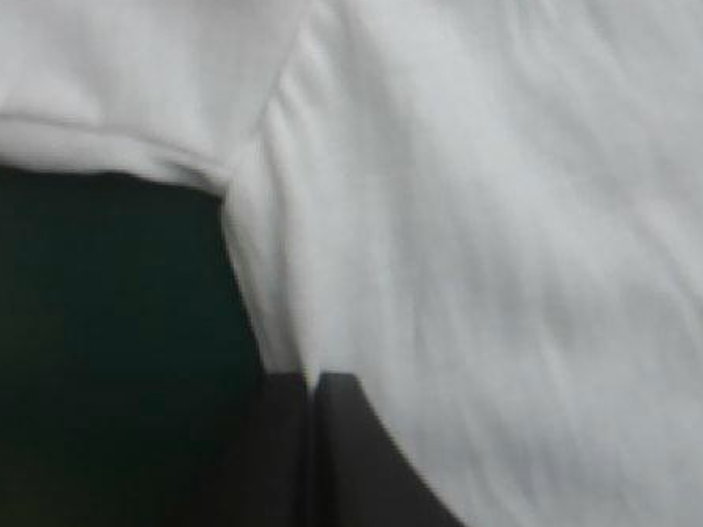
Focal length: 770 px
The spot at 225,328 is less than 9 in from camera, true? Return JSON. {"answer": true}
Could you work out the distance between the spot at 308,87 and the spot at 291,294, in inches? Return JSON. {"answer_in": 1.2}
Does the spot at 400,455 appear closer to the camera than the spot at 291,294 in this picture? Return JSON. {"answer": true}
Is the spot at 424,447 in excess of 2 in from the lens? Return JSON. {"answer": true}
